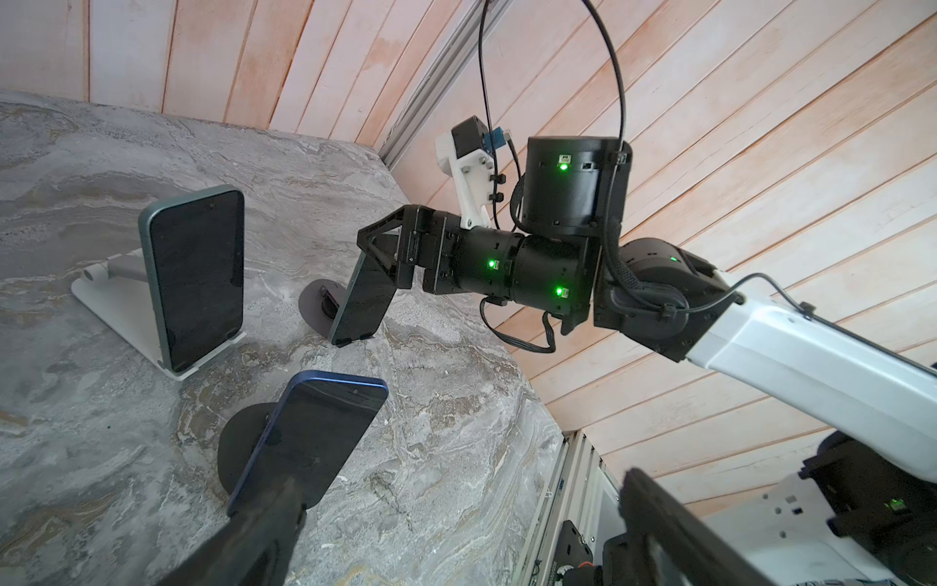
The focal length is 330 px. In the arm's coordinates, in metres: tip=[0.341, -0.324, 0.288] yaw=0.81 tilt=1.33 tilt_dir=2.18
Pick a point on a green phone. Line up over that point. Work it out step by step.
Green phone: pixel (193, 224)
Where the gripper would land: below the picture
Offset right in the picture ≈ -0.124 m
Offset up in the picture ≈ 0.165 m
Picture right, in the arm's axes = (cos(yaw), sin(yaw)) = (cos(0.81), sin(0.81)) = (0.689, 0.724)
Picture up, in the arm's axes = (-sin(yaw), cos(yaw)) = (-0.724, 0.689)
Move = offset right · picture right + offset up · picture up = -0.124 · (0.689, 0.724) + 0.165 · (-0.724, 0.689) = (-0.205, 0.024) m
Target = tip + move = (0.341, -0.324) + (-0.205, 0.024) = (0.136, -0.300) m
Length of the move = √((-0.205)² + 0.024²) = 0.206 m
Lined up before moving (within 0.02 m)? 0.206 ≥ 0.02, so no
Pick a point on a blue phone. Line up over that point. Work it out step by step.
Blue phone: pixel (323, 413)
Where the gripper would land: below the picture
Offset right in the picture ≈ 0.001 m
Offset up in the picture ≈ 0.083 m
Picture right, in the arm's axes = (cos(yaw), sin(yaw)) = (cos(0.81), sin(0.81)) = (0.689, 0.724)
Picture up, in the arm's axes = (-sin(yaw), cos(yaw)) = (-0.724, 0.689)
Move = offset right · picture right + offset up · picture up = 0.001 · (0.689, 0.724) + 0.083 · (-0.724, 0.689) = (-0.059, 0.058) m
Target = tip + move = (0.341, -0.324) + (-0.059, 0.058) = (0.282, -0.266) m
Length of the move = √((-0.059)² + 0.058²) = 0.083 m
Lined up before moving (within 0.02 m)? 0.083 ≥ 0.02, so no
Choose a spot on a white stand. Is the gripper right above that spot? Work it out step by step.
White stand: pixel (112, 291)
Where the gripper would land: below the picture
Offset right in the picture ≈ -0.170 m
Offset up in the picture ≈ 0.180 m
Picture right, in the arm's axes = (cos(yaw), sin(yaw)) = (cos(0.81), sin(0.81)) = (0.689, 0.724)
Picture up, in the arm's axes = (-sin(yaw), cos(yaw)) = (-0.724, 0.689)
Move = offset right · picture right + offset up · picture up = -0.170 · (0.689, 0.724) + 0.180 · (-0.724, 0.689) = (-0.247, 0.001) m
Target = tip + move = (0.341, -0.324) + (-0.247, 0.001) = (0.094, -0.323) m
Length of the move = √((-0.247)² + 0.001²) = 0.247 m
Lined up (within 0.02 m)? 0.247 ≥ 0.02, so no
